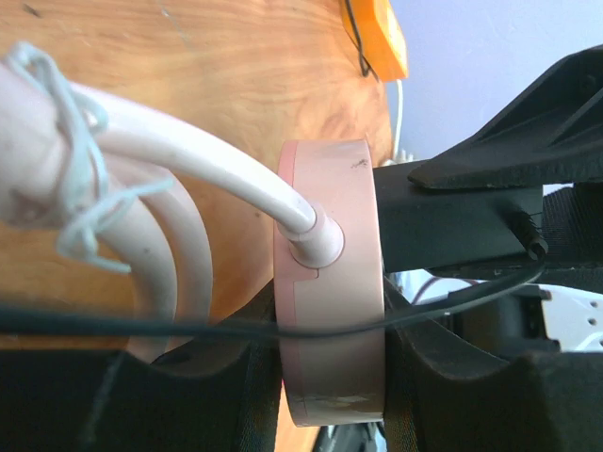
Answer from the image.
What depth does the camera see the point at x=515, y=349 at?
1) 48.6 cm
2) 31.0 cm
2
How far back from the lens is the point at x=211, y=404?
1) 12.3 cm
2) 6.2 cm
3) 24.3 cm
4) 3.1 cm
2
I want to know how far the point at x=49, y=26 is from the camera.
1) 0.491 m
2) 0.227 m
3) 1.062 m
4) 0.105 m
4
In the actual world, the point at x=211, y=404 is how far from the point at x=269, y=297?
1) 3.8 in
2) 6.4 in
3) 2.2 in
3
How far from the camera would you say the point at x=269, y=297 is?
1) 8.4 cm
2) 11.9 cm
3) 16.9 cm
2
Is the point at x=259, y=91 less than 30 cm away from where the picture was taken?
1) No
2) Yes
2
